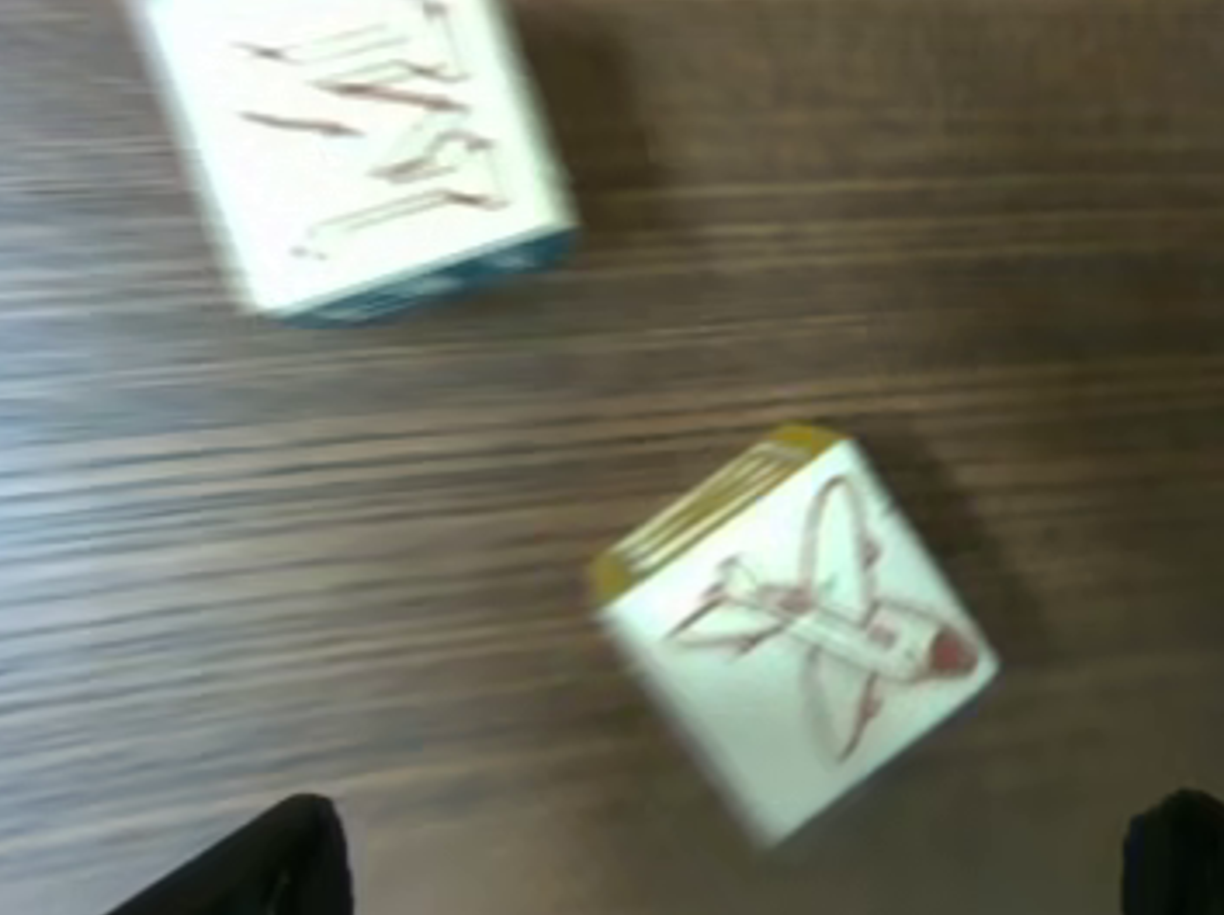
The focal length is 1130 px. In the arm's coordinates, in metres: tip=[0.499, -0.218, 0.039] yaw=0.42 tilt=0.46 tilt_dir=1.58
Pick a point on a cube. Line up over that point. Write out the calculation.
Cube: at (334, 67)
Going straight down, the gripper lands at: (710, 782)
Gap right in the picture ≈ -0.036 m
Gap up in the picture ≈ 0.069 m
Picture right, in the arm's axes = (cos(yaw), sin(yaw)) = (cos(0.42), sin(0.42)) = (0.913, 0.408)
Picture up, in the arm's axes = (-sin(yaw), cos(yaw)) = (-0.408, 0.913)
Move = gap right * picture right + gap up * picture up = -0.036 * (0.913, 0.408) + 0.069 * (-0.408, 0.913) = (-0.061, 0.048) m
Target = tip + move = (0.499, -0.218) + (-0.061, 0.048) = (0.438, -0.170) m
Distance to move = sqrt((-0.061)^2 + 0.048^2) = 0.078 m
Lined up already (within 0.02 m)? 0.078 >= 0.02, so no
